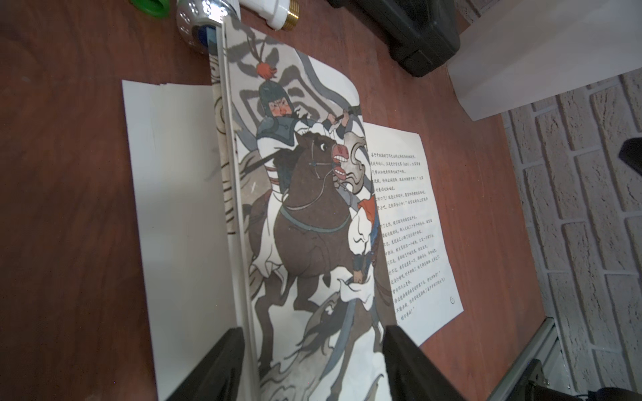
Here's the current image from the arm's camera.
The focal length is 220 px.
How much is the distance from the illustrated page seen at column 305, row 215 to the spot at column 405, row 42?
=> Roughly 0.269 metres.
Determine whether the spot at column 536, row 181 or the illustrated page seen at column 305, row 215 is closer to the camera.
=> The illustrated page seen at column 305, row 215.
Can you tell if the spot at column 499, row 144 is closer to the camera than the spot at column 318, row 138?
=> No.
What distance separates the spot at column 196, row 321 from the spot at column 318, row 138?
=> Roughly 0.130 metres.
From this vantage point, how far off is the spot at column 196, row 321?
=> Roughly 0.130 metres.
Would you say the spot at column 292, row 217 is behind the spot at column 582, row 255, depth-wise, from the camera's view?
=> No.
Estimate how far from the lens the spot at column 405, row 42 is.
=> Roughly 0.279 metres.
